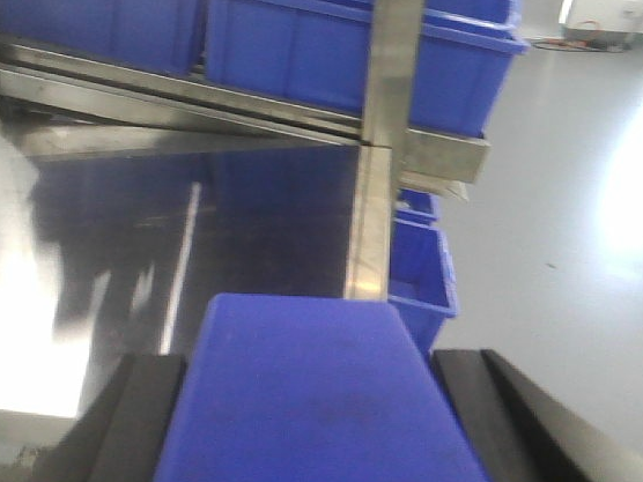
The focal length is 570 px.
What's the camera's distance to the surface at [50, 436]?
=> About 37.1 centimeters.
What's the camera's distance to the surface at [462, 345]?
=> About 148.7 centimeters.
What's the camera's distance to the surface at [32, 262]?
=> About 53.5 centimeters.
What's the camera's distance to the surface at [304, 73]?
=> About 85.2 centimeters.
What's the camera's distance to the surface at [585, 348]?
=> About 154.0 centimeters.
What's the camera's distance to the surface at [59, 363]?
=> About 43.0 centimeters.
